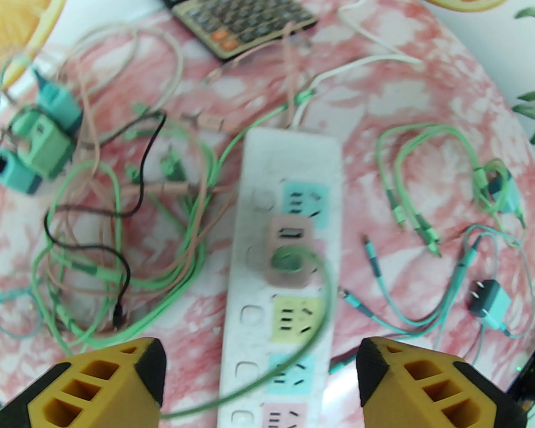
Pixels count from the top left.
Turn the image a quarter turn counterclockwise. Which of the power strip at pixel (x=288, y=159) or the calculator at pixel (x=246, y=25) would then be further left?
(1) the power strip
(2) the calculator
(2) the calculator
Which of the plug at pixel (x=293, y=240) or the calculator at pixel (x=246, y=25) could a straight wire from the camera reach using the shorter length?
(1) the plug
(2) the calculator
(1) the plug
